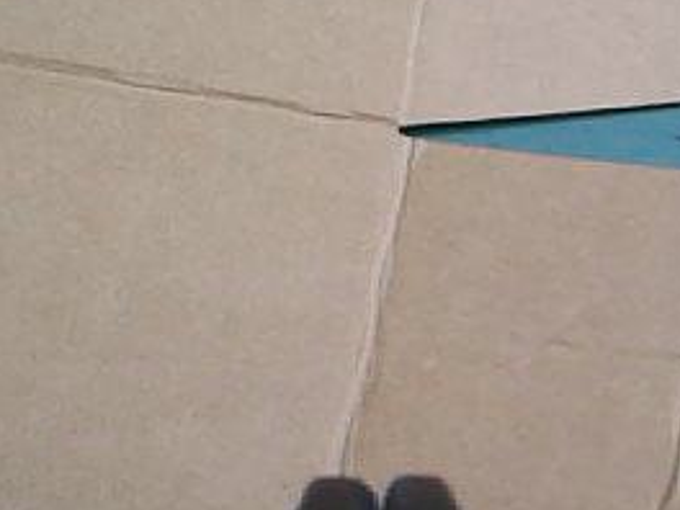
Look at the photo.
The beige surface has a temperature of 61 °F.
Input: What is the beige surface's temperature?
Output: The beige surface's temperature is 61 °F.
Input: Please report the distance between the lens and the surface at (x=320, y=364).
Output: The surface at (x=320, y=364) lies at roughly 23.1 cm from the camera.
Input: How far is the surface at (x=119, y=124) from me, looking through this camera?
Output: The camera is separated from the surface at (x=119, y=124) by 25.0 cm.
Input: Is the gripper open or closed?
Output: The gripper is nearly closed, with a small gap between its fingertips.
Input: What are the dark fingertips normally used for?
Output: Gripping and holding objects
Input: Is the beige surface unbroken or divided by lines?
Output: Divided by lines
